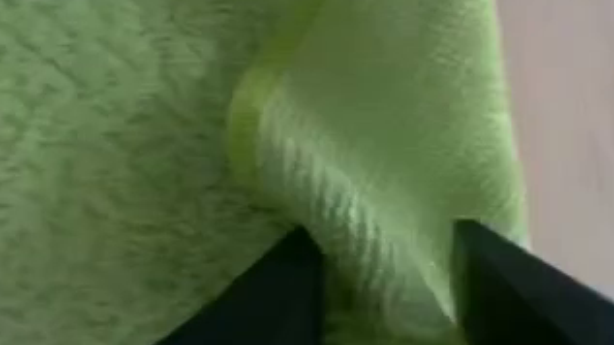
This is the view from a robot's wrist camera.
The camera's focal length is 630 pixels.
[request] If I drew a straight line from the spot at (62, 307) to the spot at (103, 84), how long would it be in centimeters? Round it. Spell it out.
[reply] four centimetres
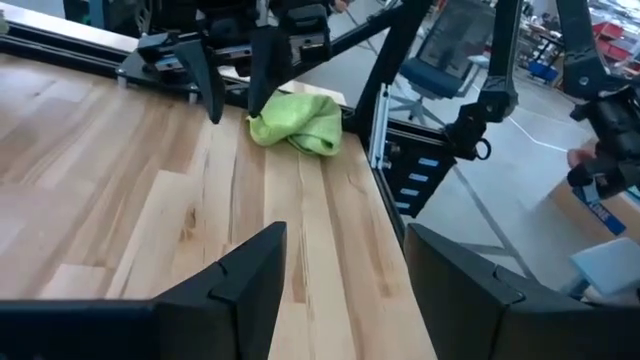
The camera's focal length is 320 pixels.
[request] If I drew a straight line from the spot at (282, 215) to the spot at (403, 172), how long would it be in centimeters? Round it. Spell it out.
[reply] thirty-six centimetres
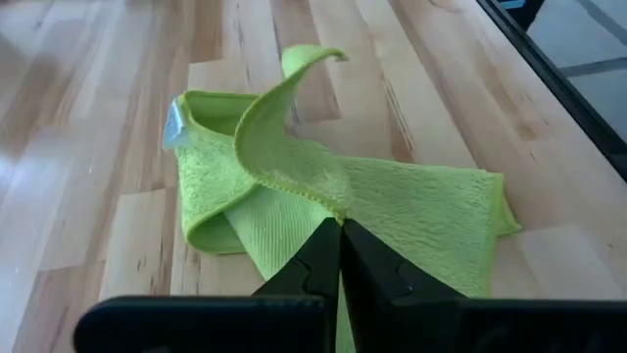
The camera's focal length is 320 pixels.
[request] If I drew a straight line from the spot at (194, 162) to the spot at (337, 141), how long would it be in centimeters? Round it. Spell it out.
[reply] eleven centimetres
